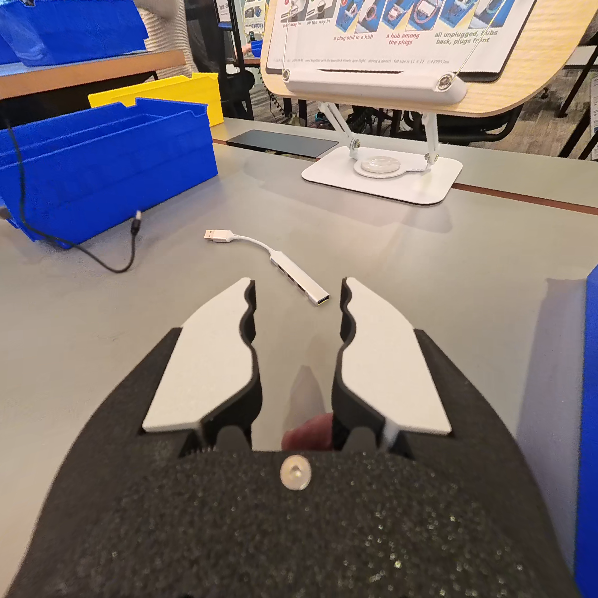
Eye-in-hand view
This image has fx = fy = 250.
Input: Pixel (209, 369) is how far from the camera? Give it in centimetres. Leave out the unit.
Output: 7.5
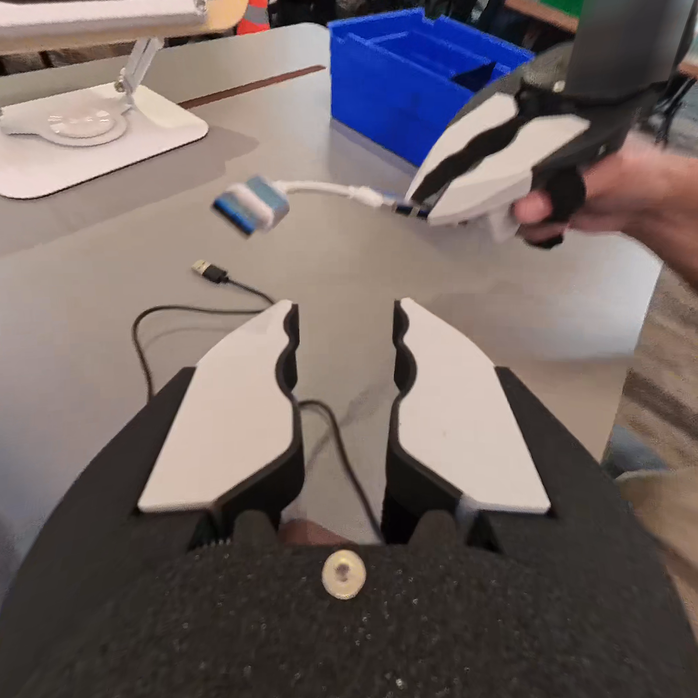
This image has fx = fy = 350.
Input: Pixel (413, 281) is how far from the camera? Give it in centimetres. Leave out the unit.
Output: 33.4
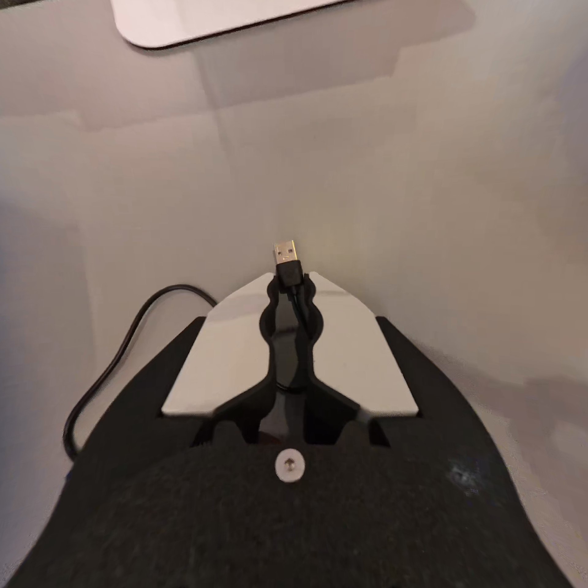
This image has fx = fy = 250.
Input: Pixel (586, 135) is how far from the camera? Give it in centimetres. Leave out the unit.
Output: 16.1
